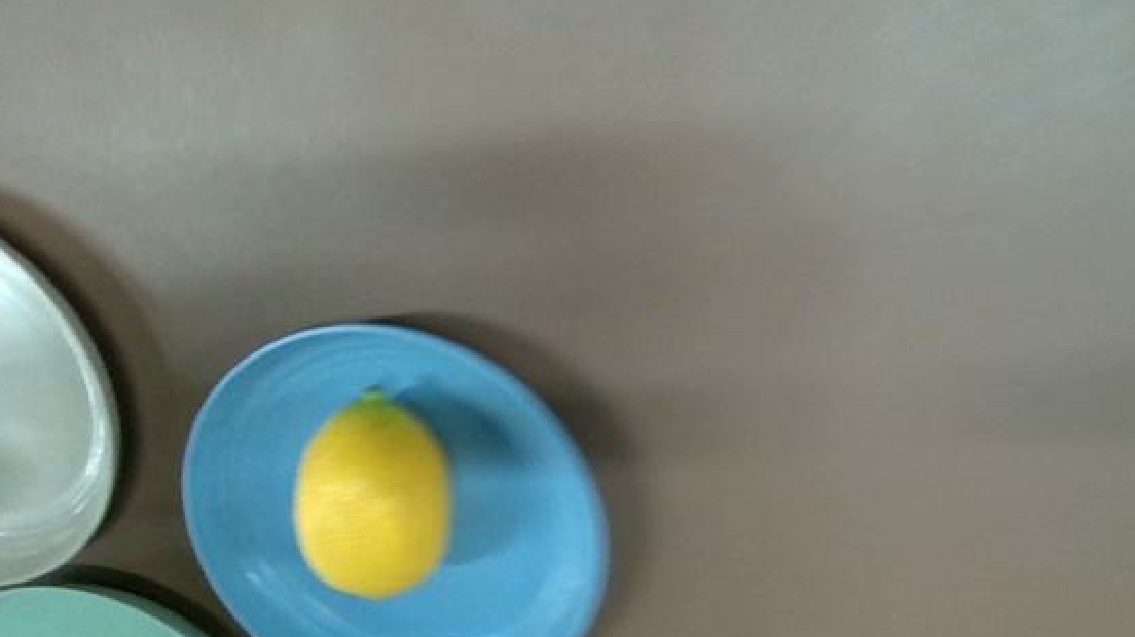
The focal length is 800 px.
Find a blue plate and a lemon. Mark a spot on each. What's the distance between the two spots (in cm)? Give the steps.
Blue plate: pixel (506, 611), depth ~ 38.7 cm
Lemon: pixel (373, 469), depth ~ 31.5 cm
Offset across the image ~ 8.4 cm
Depth offset = 38.7 - 31.5 = 7.2 cm
Total distance = sqrt(offset across the image**2 + depth offset**2) = sqrt(8.4**2 + 7.2**2) = 11.1 cm
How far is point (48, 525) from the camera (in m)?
0.392
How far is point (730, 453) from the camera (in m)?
0.356
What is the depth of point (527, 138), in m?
0.319
